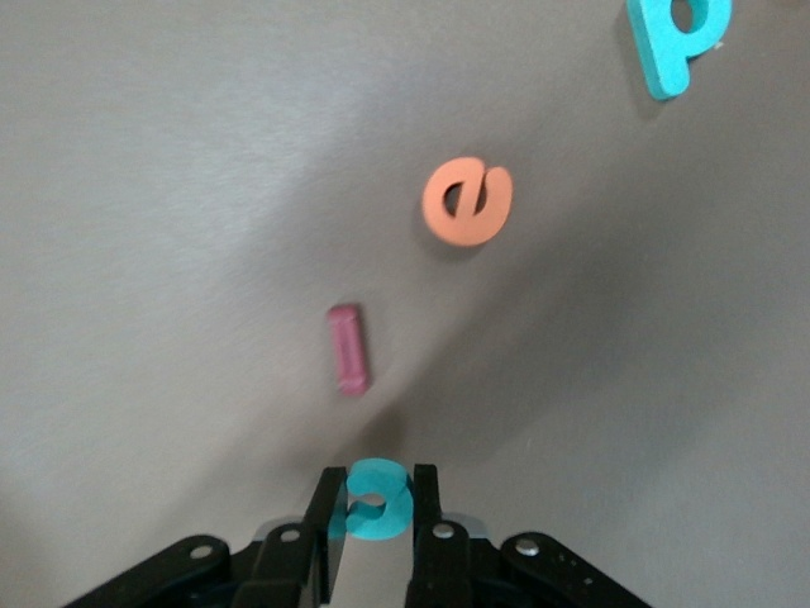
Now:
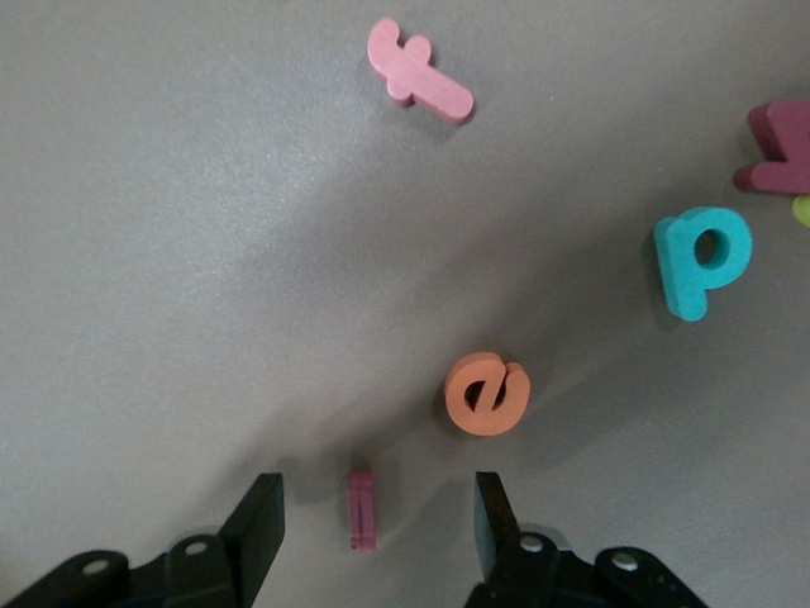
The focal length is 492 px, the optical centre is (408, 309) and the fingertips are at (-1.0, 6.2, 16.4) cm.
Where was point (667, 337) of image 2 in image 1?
[651, 127]
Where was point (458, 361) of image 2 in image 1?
[433, 170]
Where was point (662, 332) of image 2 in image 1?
[645, 122]
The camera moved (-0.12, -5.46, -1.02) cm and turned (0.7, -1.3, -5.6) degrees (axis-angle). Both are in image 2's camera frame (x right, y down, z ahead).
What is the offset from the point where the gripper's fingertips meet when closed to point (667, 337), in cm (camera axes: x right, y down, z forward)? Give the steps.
In image 1: (651, 127)
Lens distortion: small
Corrected for the turn = (651, 127) rotated by (-0.7, 1.3, 5.6) degrees = (681, 157)
Disparity in y = 157 − 337 = -180 px
Pixels from centre = 157 − 309 = -152 px
Depth = (focal length × move down − pixels from centre × move ahead) ÷ disparity = (492 × (-5.46) − (-152) × (-1.02)) ÷ (-180) = (-2686.32 − 155.04) ÷ (-180) = -2841.36 ÷ (-180) = 15.8 cm
Right of the camera = (x − centre x) × depth ÷ focal length = (667 − 408) × 15.8 ÷ 492 = 8.3 cm
Down from the camera = (y − centre y) × depth ÷ focal length = (337 − 309) × 15.8 ÷ 492 = 0.9 cm
From the fingertips = (right, down, depth) − fingertips = (8.3, 0.9, 15.8) − (-1.0, 6.2, 16.4) = (9.3, -5.3, -0.6) cm
Between the fingers? no
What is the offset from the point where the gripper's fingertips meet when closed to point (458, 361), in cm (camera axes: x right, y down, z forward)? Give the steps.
In image 1: (433, 170)
Lens distortion: small
Corrected for the turn = (433, 170) rotated by (-0.7, 1.3, 5.6) degrees = (457, 180)
Disparity in y = 180 − 361 = -181 px
Pixels from centre = 180 − 309 = -129 px
Depth = (focal length × move down − pixels from centre × move ahead) ÷ disparity = (492 × (-5.46) − (-129) × (-1.02)) ÷ (-181) = (-2686.32 − 131.58) ÷ (-181) = -2817.9 ÷ (-181) = 15.6 cm
Right of the camera = (x − centre x) × depth ÷ focal length = (458 − 408) × 15.6 ÷ 492 = 1.6 cm
Down from the camera = (y − centre y) × depth ÷ focal length = (361 − 309) × 15.6 ÷ 492 = 1.6 cm
From the fingertips = (right, down, depth) − fingertips = (1.6, 1.6, 15.6) − (-1.0, 6.2, 16.4) = (2.6, -4.6, -0.8) cm
Between the fingers? no
